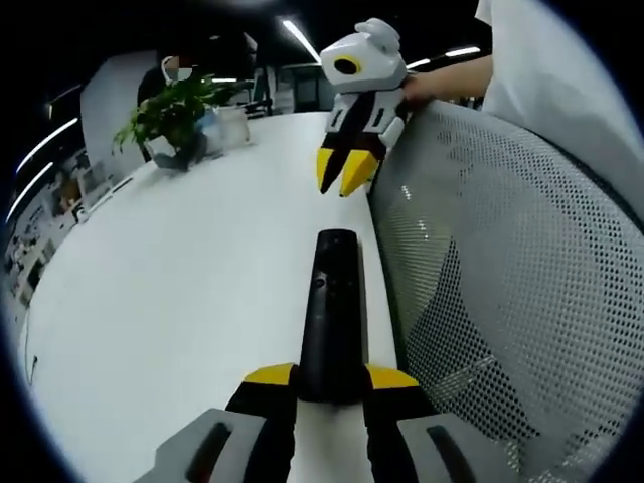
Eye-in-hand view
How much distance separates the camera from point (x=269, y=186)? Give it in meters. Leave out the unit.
0.314

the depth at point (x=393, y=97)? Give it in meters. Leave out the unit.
0.159

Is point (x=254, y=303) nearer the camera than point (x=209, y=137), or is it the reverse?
point (x=254, y=303)

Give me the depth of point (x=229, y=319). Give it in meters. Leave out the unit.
0.151

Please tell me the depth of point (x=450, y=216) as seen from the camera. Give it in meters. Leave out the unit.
0.171

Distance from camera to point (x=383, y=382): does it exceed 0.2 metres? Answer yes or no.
No.

